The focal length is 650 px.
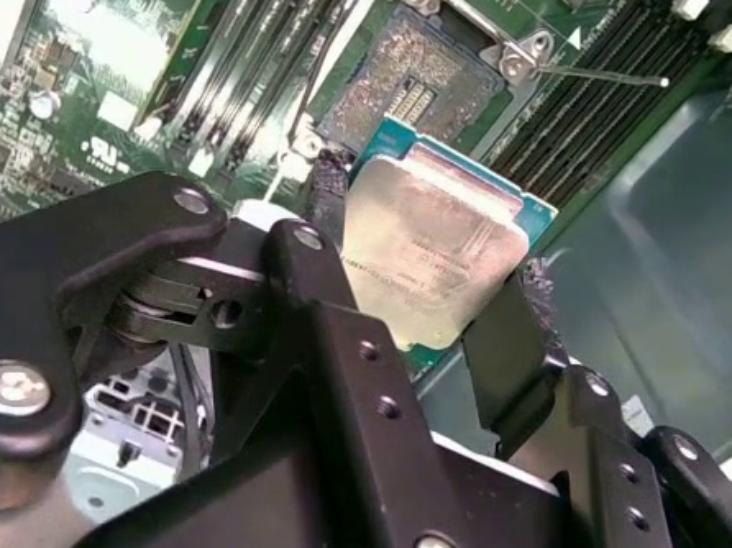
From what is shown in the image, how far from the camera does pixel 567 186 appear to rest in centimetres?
27.6

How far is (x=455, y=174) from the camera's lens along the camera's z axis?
14.1cm

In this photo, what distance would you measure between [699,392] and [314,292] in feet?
0.47

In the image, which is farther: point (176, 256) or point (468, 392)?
point (468, 392)

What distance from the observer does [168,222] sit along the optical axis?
0.319ft

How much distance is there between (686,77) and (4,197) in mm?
286

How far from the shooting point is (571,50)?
0.25m

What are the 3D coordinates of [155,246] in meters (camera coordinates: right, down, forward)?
(-0.030, -0.004, 0.092)

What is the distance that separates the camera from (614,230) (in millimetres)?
263

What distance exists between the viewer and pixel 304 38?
9.67 inches

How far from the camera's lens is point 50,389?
0.06 meters

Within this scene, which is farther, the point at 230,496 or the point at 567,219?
the point at 567,219

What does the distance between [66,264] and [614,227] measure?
231mm

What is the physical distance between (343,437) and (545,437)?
0.05 meters

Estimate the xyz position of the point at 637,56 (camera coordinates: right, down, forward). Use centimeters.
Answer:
(10.3, -8.3, 24.9)

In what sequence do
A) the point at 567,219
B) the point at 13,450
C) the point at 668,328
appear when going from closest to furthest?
the point at 13,450
the point at 668,328
the point at 567,219

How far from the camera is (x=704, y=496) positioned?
0.10 meters

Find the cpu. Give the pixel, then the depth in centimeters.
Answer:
(430,243), 14.4 centimeters
